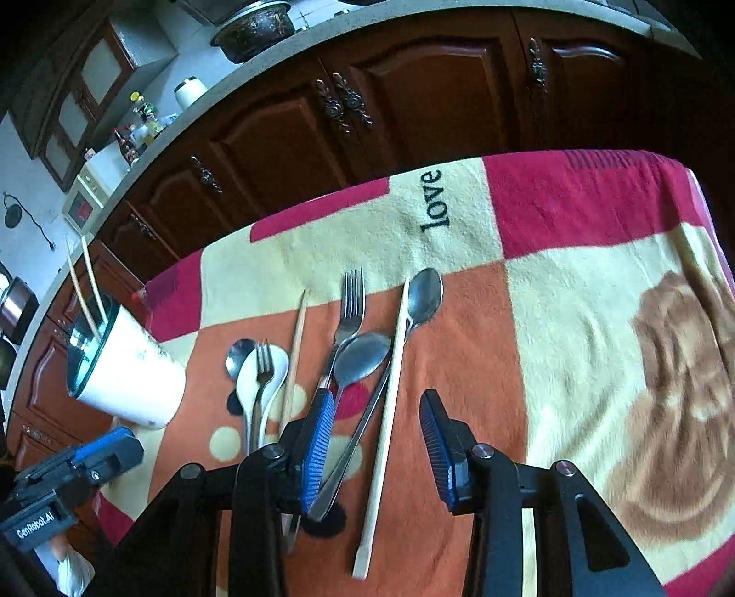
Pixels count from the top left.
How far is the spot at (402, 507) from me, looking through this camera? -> roughly 13.6 cm
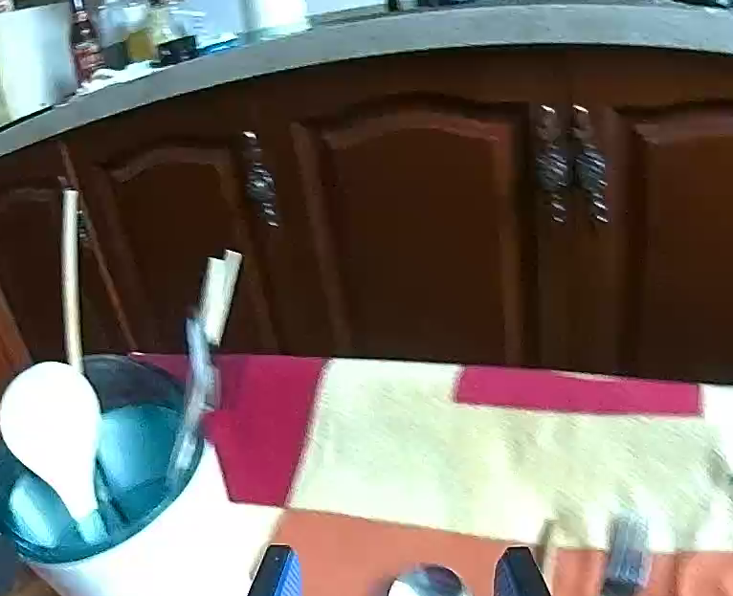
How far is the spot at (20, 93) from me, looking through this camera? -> roughly 118.3 cm
